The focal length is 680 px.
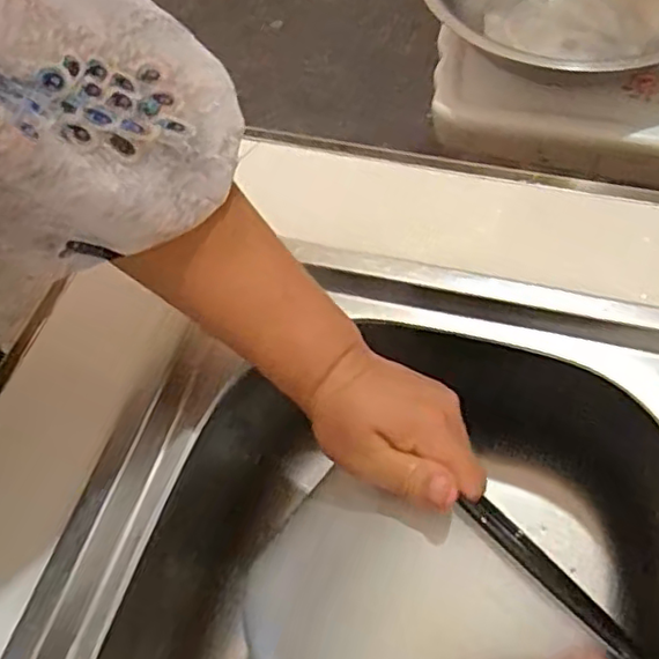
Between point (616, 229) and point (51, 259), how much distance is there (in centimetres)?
36.7

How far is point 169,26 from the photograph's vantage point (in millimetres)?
365

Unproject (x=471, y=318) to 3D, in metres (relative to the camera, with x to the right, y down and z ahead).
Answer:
(0.100, -0.011, 0.469)

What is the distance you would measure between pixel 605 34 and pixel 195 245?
446 millimetres

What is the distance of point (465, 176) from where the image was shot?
0.51 metres

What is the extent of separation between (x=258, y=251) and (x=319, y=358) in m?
0.07

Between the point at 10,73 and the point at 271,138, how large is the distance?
0.30m

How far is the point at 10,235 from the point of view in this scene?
1.090 ft

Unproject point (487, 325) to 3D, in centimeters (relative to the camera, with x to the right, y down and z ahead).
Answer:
(11.1, -0.6, 46.7)

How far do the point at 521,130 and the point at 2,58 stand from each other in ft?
1.34

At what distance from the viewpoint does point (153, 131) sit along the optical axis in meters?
0.34

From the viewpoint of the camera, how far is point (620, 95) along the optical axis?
0.55m

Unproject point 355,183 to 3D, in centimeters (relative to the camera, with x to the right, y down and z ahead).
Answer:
(2.3, -12.0, 53.3)

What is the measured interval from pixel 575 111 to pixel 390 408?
33.0 centimetres

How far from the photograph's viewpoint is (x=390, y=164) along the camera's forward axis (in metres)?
0.52

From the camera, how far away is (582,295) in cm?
44.5

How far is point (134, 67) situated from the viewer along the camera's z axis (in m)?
0.34

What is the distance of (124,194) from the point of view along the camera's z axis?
31.1 centimetres
